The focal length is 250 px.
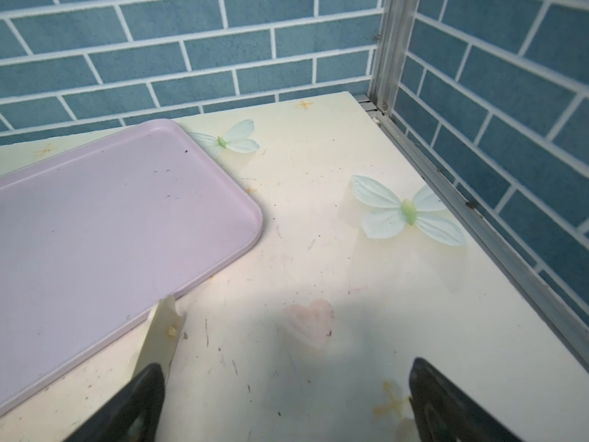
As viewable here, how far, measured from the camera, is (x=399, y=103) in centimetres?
43.2

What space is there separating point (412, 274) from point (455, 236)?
0.197ft

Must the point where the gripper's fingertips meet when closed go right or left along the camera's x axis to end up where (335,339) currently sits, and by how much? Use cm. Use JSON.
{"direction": "right", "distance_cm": 3.3}

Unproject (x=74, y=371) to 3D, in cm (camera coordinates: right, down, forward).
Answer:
(-14.7, 9.4, 15.4)

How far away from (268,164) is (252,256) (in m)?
0.13

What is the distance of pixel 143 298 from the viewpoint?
186 mm

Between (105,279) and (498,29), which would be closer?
(105,279)

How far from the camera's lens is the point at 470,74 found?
29.7 centimetres

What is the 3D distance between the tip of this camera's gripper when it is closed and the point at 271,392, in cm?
7.2

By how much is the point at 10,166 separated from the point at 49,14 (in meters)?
0.18

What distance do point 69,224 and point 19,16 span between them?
0.838 feet

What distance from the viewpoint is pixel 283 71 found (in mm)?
396

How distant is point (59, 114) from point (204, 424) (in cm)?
45.4

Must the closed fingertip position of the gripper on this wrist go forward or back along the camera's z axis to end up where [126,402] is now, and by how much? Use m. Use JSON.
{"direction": "back", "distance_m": 0.023}

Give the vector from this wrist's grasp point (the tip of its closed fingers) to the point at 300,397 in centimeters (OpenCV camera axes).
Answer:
(0.9, 4.5, 5.5)

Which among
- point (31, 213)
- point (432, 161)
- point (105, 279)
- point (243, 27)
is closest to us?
point (105, 279)

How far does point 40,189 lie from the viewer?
27.4cm

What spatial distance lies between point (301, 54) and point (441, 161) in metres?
0.25

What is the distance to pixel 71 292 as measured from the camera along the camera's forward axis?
0.19 metres

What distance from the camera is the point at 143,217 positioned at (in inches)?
9.47

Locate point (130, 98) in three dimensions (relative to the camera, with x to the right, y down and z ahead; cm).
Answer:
(-24.8, -17.2, 36.9)

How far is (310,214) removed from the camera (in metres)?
0.24

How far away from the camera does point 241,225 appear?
232 mm

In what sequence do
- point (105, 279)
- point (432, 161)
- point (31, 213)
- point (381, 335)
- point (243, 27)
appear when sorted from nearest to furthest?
point (381, 335), point (105, 279), point (31, 213), point (243, 27), point (432, 161)

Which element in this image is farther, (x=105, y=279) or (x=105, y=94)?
(x=105, y=94)

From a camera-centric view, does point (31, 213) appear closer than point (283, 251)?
No

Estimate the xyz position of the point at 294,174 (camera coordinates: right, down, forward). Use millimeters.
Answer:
(-1, -48, 285)
